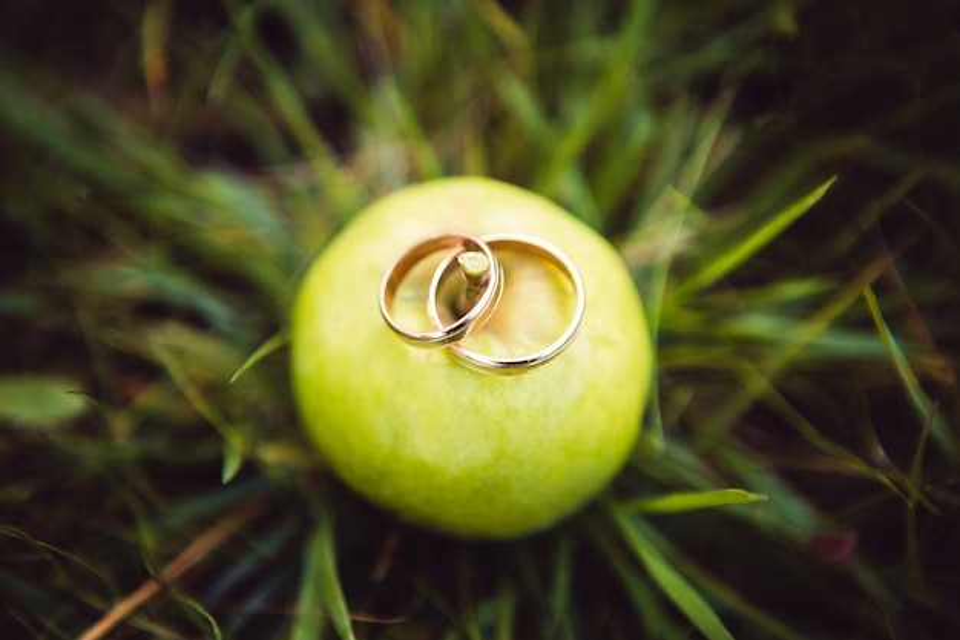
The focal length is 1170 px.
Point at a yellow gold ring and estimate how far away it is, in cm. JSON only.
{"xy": [531, 358], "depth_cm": 16.4}
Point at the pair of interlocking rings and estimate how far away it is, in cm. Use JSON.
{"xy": [477, 295], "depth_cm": 17.6}
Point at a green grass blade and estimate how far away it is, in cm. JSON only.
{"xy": [913, 382], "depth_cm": 19.5}
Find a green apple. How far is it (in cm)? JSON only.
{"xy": [454, 405], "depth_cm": 16.8}
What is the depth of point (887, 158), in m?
0.235
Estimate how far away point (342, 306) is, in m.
0.178
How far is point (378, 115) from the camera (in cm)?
24.6
